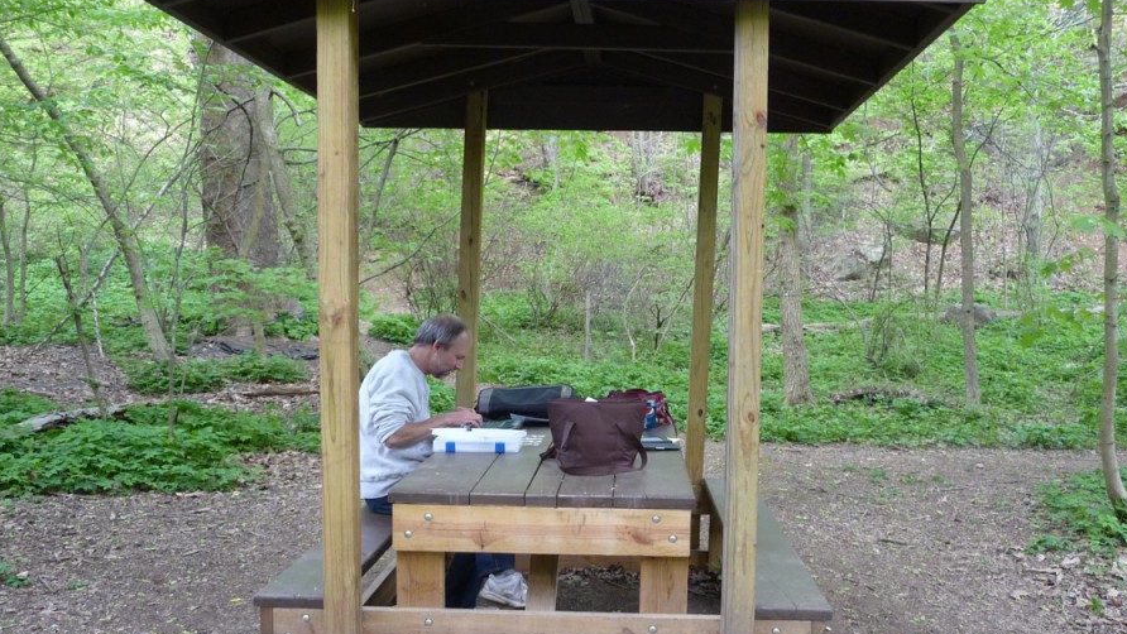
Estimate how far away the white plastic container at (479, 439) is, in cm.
405.9
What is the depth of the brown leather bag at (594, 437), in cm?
356.8
